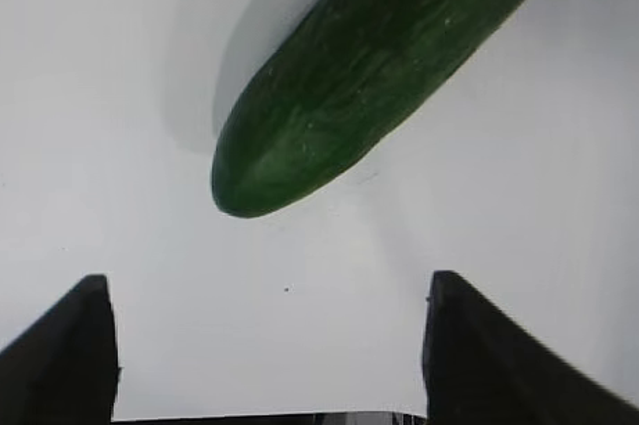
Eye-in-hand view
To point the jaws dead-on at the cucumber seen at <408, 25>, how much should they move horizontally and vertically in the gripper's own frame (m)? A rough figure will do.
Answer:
It's 0.03 m right and 0.04 m up in the gripper's frame.
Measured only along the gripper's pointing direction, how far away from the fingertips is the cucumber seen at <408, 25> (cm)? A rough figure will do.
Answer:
5 cm more.
